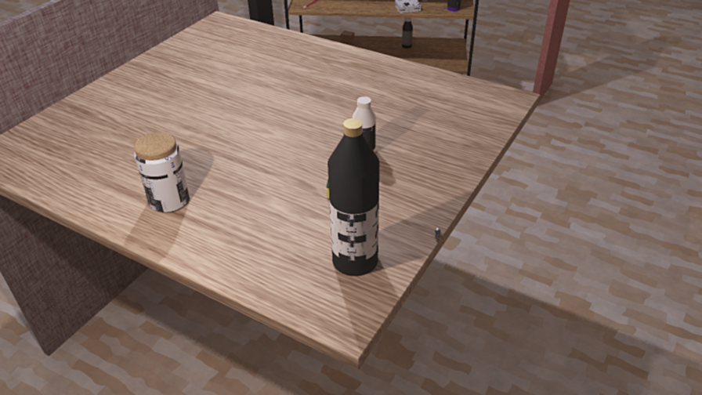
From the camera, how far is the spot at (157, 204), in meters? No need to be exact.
1.3m

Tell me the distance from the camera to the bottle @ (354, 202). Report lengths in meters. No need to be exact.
1.1m

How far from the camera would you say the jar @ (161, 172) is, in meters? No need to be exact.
1.3m

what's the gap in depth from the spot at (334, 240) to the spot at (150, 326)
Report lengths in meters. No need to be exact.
0.9m

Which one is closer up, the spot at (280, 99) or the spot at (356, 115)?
the spot at (356, 115)

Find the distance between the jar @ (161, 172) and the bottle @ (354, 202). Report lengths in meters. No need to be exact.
0.4m

